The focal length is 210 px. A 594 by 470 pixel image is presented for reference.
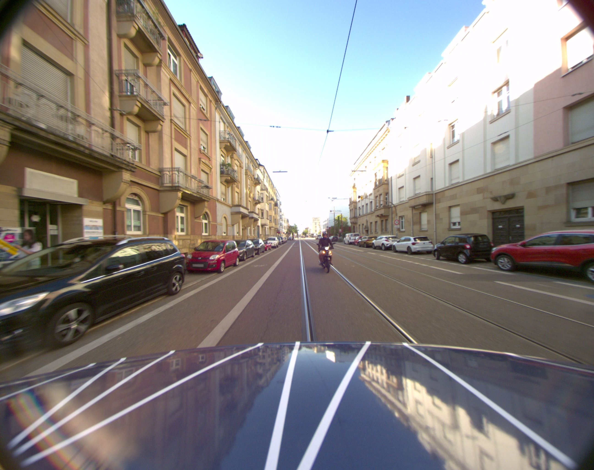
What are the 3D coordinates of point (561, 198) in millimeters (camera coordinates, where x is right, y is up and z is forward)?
(12400, 1841, 9840)

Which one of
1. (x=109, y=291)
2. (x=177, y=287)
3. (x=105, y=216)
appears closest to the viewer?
(x=109, y=291)

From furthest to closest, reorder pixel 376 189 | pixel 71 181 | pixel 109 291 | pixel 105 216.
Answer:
pixel 376 189 > pixel 105 216 > pixel 71 181 > pixel 109 291

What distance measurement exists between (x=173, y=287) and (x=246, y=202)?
2483 centimetres

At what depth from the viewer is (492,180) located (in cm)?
1335

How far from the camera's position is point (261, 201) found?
4143cm

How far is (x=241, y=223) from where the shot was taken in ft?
86.4

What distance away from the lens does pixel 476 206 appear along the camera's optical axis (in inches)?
575

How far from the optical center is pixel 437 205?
18.7m

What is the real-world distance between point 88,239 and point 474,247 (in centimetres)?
1666

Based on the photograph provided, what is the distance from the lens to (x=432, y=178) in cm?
1904

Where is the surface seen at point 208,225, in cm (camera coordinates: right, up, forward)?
(-768, 106, 1781)

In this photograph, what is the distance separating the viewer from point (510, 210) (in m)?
12.2

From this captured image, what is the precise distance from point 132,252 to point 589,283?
12.4 meters

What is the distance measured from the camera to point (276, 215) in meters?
63.2

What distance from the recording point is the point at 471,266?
36.1ft

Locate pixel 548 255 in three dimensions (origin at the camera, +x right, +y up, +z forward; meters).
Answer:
(8.53, -0.63, 7.11)

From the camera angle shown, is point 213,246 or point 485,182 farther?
point 485,182

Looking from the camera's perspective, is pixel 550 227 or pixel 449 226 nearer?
pixel 550 227

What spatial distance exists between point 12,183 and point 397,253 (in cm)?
2125

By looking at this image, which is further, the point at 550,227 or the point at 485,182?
the point at 485,182

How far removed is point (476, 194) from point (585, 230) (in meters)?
6.16

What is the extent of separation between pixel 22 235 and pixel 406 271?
1262 centimetres
